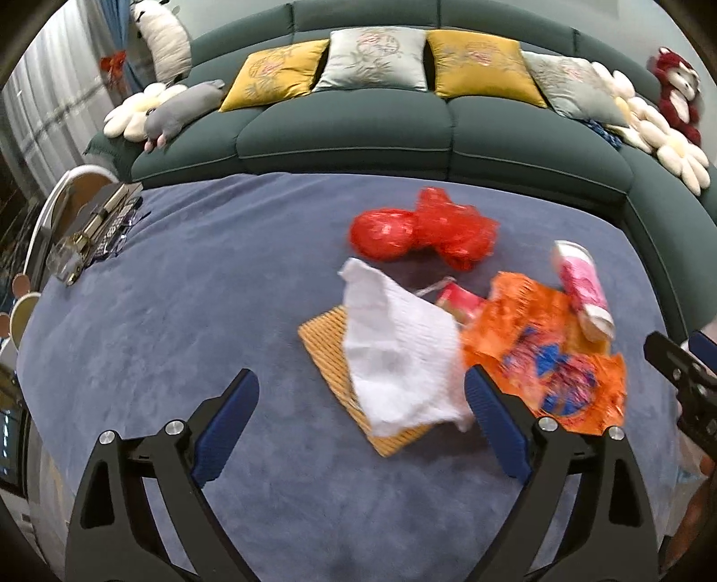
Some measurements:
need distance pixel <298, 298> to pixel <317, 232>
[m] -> Roughly 0.093 m
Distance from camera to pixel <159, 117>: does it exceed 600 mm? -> Yes
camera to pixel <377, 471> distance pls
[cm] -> Roughly 16.9 cm
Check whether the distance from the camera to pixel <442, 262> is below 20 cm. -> No
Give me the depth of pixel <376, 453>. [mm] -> Roughly 177 mm
